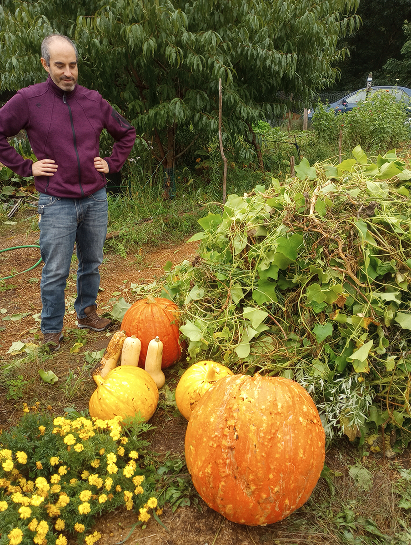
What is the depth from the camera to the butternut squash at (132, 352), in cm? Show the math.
Edge pixels: (133, 335), (128, 365)
Actual size across the view ≈ 19.1 cm
Apparent size = √((133 − 128)² + (365 − 335)²) = 30 px
Focal length ≈ 390 px
Depth = focal length × actual size ÷ apparent size = 390 × 19.1 ÷ 30 = 248.3 cm
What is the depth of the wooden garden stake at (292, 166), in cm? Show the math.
Edge pixels: (292, 155), (292, 177)
Actual size across the view ≈ 19.8 cm
Apparent size = 177 − 155 = 22 px
Depth = focal length × actual size ÷ apparent size = 390 × 19.8 ÷ 22 = 351.0 cm
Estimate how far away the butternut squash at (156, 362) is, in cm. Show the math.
Edge pixels: (156, 336), (160, 388)
Actual size across the view ≈ 32.8 cm
Apparent size = √((160 − 156)² + (388 − 336)²) = 52 px
Depth = focal length × actual size ÷ apparent size = 390 × 32.8 ÷ 52 = 246.0 cm
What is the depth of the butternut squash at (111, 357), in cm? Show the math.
Edge pixels: (124, 330), (99, 375)
Actual size across the view ≈ 31.7 cm
Apparent size = √((124 − 99)² + (375 − 330)²) = 51 px
Depth = focal length × actual size ÷ apparent size = 390 × 31.7 ÷ 51 = 242.4 cm
